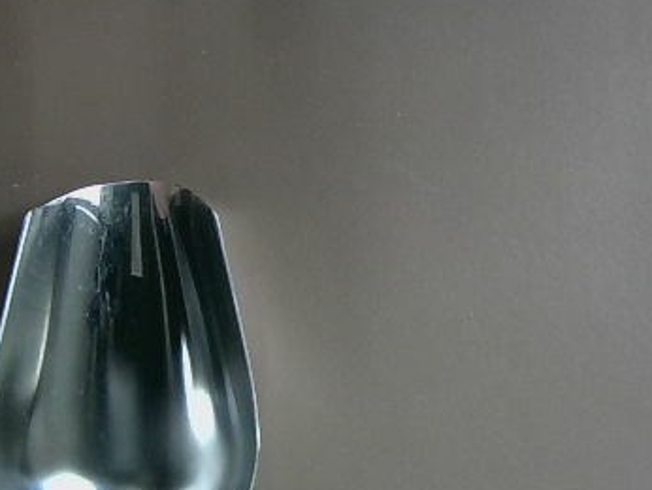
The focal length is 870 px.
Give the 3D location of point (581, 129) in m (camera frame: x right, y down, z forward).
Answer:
(0.102, -0.047, 0.341)

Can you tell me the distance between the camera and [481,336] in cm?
34.5

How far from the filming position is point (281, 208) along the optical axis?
347mm

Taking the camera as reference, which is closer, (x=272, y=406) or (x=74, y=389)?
(x=74, y=389)

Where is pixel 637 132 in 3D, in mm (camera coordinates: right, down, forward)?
(125, -45, 340)

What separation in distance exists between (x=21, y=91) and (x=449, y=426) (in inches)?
8.36

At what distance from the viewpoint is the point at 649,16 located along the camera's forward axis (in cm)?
33.8

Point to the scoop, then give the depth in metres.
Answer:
[121,402], 0.329 metres

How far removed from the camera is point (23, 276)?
32.7 centimetres

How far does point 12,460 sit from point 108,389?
39mm

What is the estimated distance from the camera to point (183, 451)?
0.330 meters

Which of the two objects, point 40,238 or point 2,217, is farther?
point 2,217

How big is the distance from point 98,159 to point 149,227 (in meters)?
0.036

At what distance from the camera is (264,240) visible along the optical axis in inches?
13.68

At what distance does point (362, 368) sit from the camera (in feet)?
1.141

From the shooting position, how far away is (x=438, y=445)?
0.348m

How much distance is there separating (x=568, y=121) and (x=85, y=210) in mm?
190
